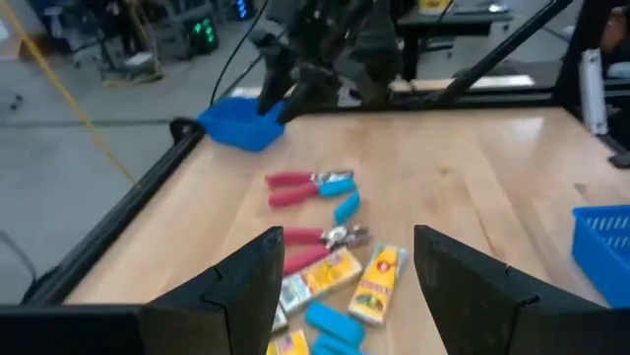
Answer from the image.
How far in front of the tool tip does the light-blue eraser at (x=325, y=319) sit along the gripper's axis, ignoring sideways offset (centimetres)? Digits only.
14.0
How much more must the gripper move forward for its fingers to be level with the blue bin at (x=600, y=251) (centimetres)? Digits only.
15.4
how much do we shift the wrist sideways to center the fingers on the light-blue eraser at (x=325, y=319)
(Unit: centimetres)
0.3 to the left
remaining gripper advance to the yellow pack at (x=368, y=306) (centimetres)? Digits only.
14.7
which direction should the robot hand go, and how much, to face the blue bin at (x=600, y=251) straight on
(Unit: centimetres)
24.9 to the right, 10.4 down
How far do the fingertips need to slide left or right to match up with the yellow pack at (x=368, y=306) (centimetres)?
3.8 to the right
To point directly at the light-blue eraser at (x=325, y=319), which way does the arm need to shift in the wrist camera view, upward or downward?
down
